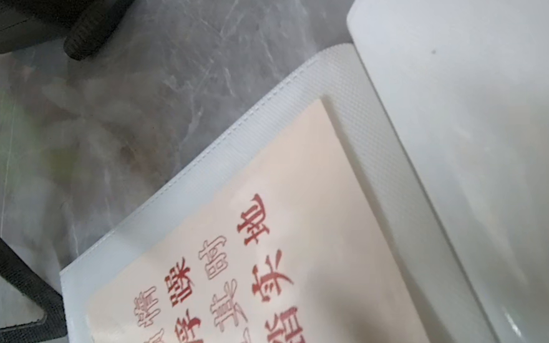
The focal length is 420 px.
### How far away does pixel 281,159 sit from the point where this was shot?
125 mm

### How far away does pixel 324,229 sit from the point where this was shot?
107 mm

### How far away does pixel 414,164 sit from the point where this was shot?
95 mm

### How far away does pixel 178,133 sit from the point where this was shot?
170 mm

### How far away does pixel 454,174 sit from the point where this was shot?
87 mm

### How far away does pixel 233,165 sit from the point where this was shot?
142 mm

